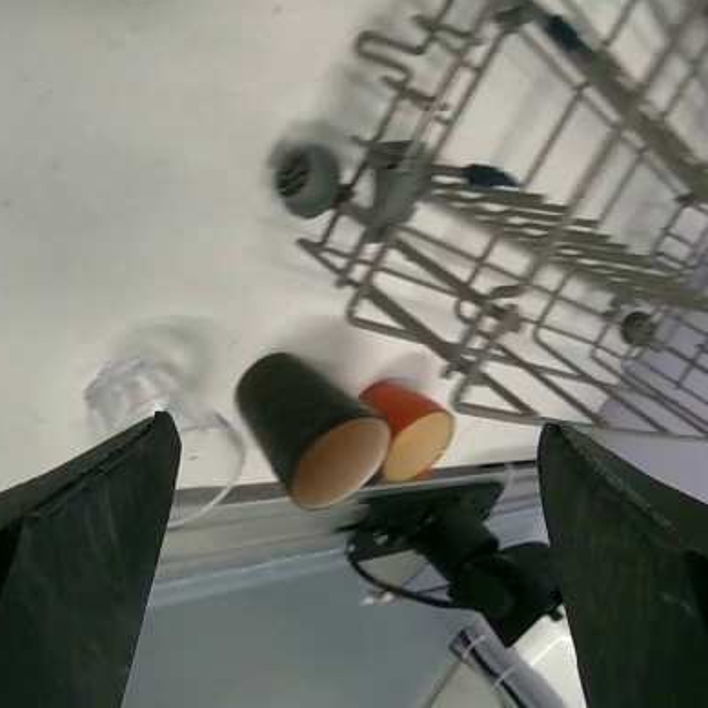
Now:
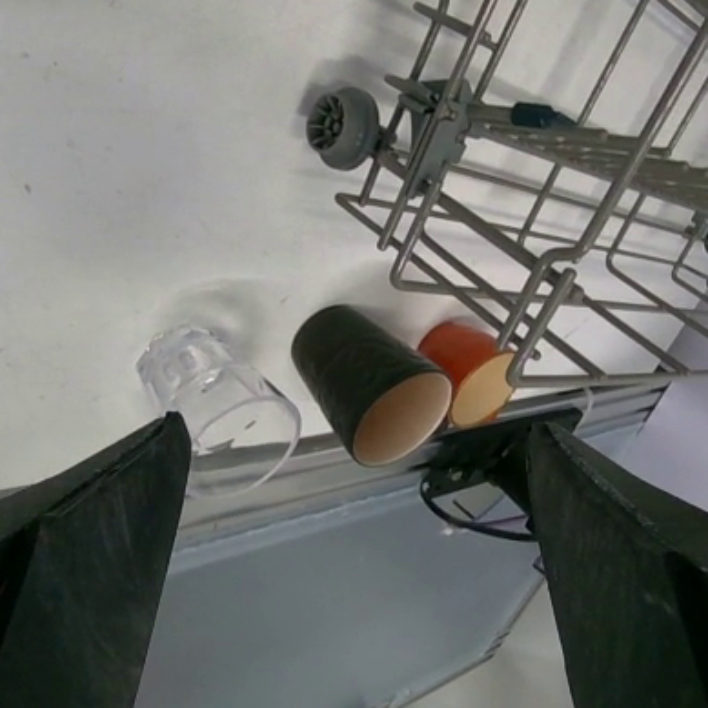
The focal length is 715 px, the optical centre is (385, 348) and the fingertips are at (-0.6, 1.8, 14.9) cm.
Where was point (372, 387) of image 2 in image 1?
[315, 427]
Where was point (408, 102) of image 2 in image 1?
[371, 159]
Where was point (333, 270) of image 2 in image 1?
[283, 318]
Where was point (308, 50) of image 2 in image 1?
[281, 109]
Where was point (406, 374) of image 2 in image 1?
[348, 416]
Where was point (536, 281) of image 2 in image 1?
[483, 316]
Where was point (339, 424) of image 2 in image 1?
[279, 465]
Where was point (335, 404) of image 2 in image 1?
[277, 444]
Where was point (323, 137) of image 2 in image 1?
[288, 186]
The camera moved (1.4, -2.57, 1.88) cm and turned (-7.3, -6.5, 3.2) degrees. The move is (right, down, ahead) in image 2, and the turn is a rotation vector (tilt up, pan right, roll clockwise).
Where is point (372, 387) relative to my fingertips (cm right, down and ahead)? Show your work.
Match in image 1: (315, 427)
Lens distortion: small
Without the rotation = (315, 427) rotated by (7.3, 6.5, -3.2) degrees = (399, 337)
Shift in y = 337 - 387 = -50 px
Pixels from centre = 337 - 348 = -11 px
Depth = (focal length · move down - pixels from centre · move ahead) / shift = (715 · (-2.57) - (-11) · 1.88) / (-50) = (-1837.55 - (-20.68)) / (-50) = -1816.87 / (-50) = 36.3 cm
Right of the camera = (x - centre x) · depth / focal length = (372 - 385) · 36.3 / 715 = -0.7 cm
Down from the camera = (y - centre y) · depth / focal length = (387 - 348) · 36.3 / 715 = 2.0 cm
From the fingertips = (right, down, depth) - fingertips = (-0.7, 2.0, 36.3) - (-0.6, 1.8, 14.9) = (-0.1, 0.2, 21.4) cm
Would the fingertips close on that exact spot? no
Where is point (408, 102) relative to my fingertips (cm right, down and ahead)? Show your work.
Match in image 1: (371, 159)
Lens distortion: small
Without the rotation = (371, 159) rotated by (7.3, 6.5, -3.2) degrees = (440, 56)
Shift in y = 56 - 102 = -46 px
Pixels from centre = 56 - 348 = -292 px
Depth = (focal length · move down - pixels from centre · move ahead) / shift = (715 · (-2.57) - (-292) · 1.88) / (-46) = (-1837.55 - (-548.96)) / (-46) = -1288.59 / (-46) = 28.0 cm
Right of the camera = (x - centre x) · depth / focal length = (408 - 385) · 28.0 / 715 = 0.9 cm
Down from the camera = (y - centre y) · depth / focal length = (102 - 348) · 28.0 / 715 = -9.6 cm
From the fingertips = (right, down, depth) - fingertips = (0.9, -9.6, 28.0) - (-0.6, 1.8, 14.9) = (1.5, -11.4, 13.1) cm
Would the fingertips close on that exact spot? no
